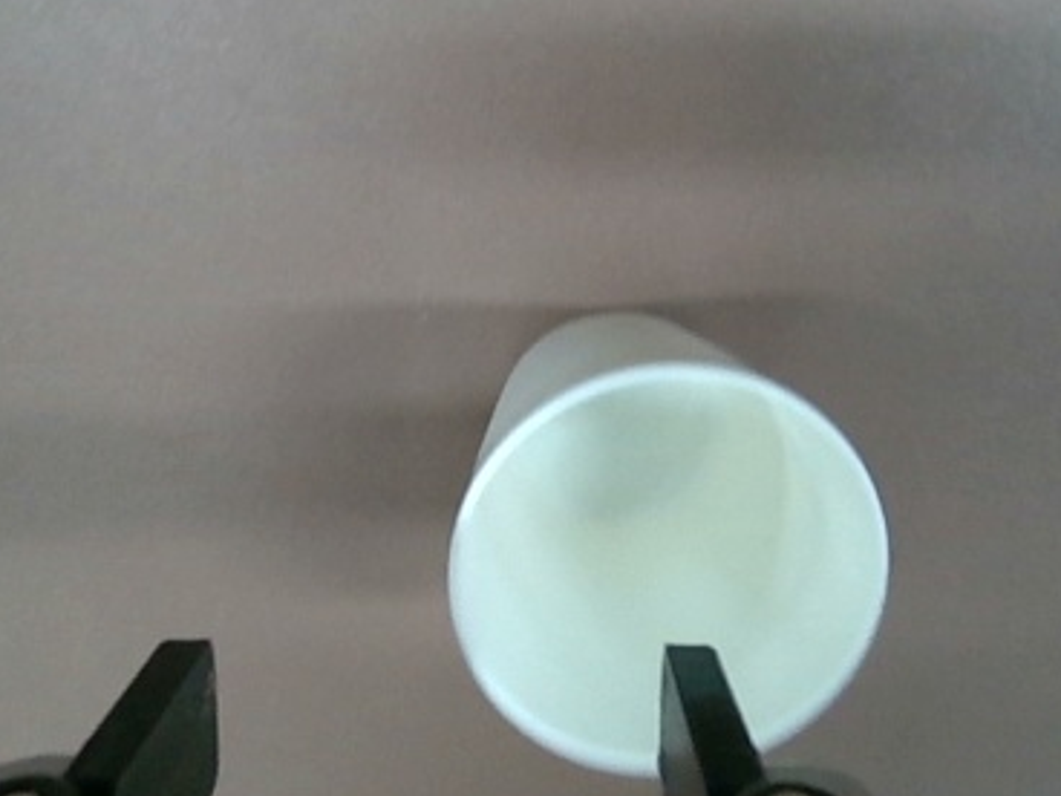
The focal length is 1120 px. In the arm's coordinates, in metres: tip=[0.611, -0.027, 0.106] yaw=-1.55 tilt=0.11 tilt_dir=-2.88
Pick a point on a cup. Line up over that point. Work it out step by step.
Cup: at (658, 497)
Where the gripper would land: (450, 471)
Offset right in the image ≈ 0.051 m
Offset up in the image ≈ -0.008 m
Image right, in the arm's axes = (cos(yaw), sin(yaw)) = (cos(-1.55), sin(-1.55)) = (0.021, -1.000)
Image up, in the arm's axes = (-sin(yaw), cos(yaw)) = (1.000, 0.021)
Move = offset right × image right + offset up × image up = 0.051 × (0.021, -1.000) + (-0.008) × (1.000, 0.021) = (-0.007, -0.051) m
Target = tip + move = (0.611, -0.027) + (-0.007, -0.051) = (0.604, -0.078) m
Distance to move = √((-0.007)² + (-0.051)²) = 0.051 m
Lined up before the move (within 0.02 m)? 0.051 ≥ 0.02, so no
